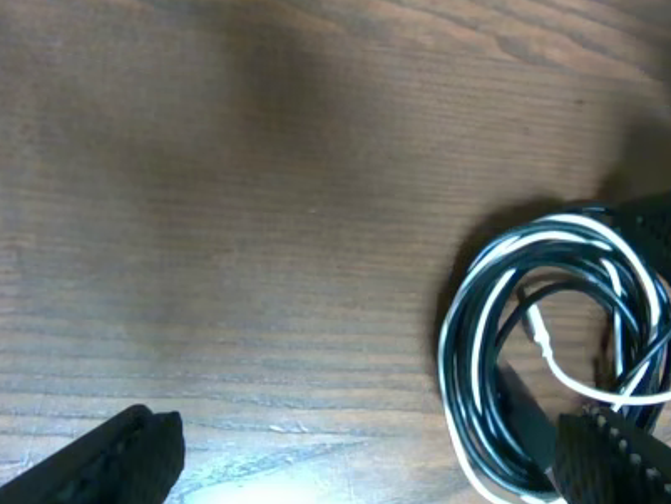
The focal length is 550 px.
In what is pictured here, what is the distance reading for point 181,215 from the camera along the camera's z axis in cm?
22.6

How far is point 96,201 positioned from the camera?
0.721 feet

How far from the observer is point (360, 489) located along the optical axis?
0.231 metres

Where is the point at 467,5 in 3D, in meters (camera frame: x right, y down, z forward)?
(0.067, -0.124, 0.268)

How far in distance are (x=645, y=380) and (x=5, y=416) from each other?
264 millimetres

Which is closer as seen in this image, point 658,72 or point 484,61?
point 484,61

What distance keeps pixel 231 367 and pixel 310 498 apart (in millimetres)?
63

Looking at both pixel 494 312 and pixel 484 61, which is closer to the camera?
pixel 494 312

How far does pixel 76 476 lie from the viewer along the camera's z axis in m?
0.072

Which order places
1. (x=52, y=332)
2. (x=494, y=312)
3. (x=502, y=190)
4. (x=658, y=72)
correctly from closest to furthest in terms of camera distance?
(x=52, y=332), (x=494, y=312), (x=502, y=190), (x=658, y=72)

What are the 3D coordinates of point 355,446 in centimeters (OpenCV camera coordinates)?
(0.9, 8.3, 23.3)

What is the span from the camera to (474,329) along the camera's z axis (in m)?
0.230

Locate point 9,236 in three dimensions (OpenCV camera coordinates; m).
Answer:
(-0.122, -0.006, 0.212)

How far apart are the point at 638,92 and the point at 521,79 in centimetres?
7.4

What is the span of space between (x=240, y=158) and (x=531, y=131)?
0.145m

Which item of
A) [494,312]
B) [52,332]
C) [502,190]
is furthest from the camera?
[502,190]

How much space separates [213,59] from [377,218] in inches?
3.88

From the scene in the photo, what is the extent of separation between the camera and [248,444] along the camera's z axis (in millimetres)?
223

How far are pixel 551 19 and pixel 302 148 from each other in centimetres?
15.6

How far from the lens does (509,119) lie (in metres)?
0.267

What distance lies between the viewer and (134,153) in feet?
0.737

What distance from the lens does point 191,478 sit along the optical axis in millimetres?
217

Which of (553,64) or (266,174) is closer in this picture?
(266,174)
